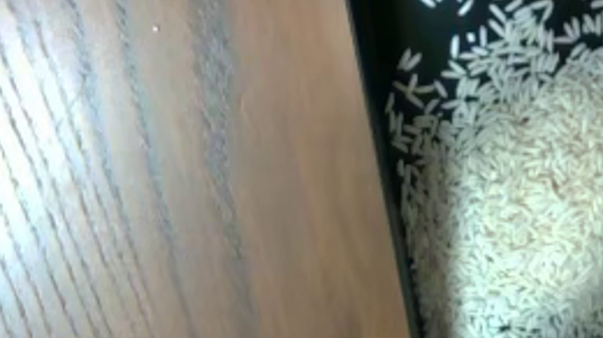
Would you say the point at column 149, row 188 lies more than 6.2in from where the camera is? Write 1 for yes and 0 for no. 1
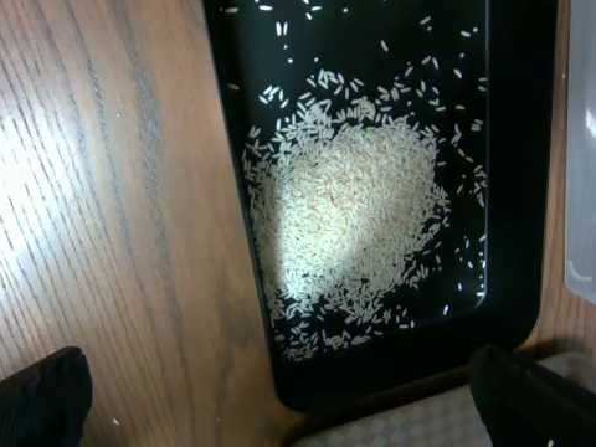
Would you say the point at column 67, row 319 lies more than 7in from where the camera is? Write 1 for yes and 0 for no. 1
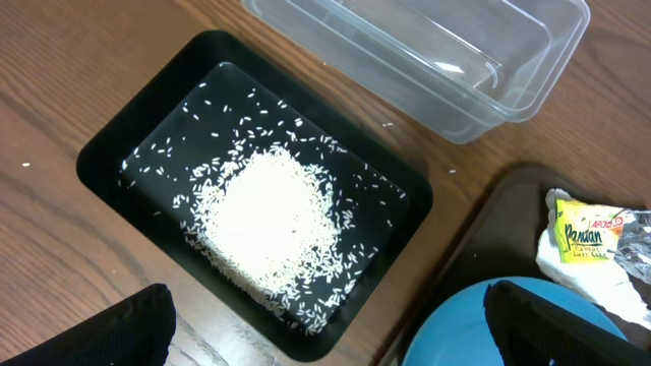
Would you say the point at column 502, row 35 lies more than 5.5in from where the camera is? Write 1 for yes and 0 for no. 1
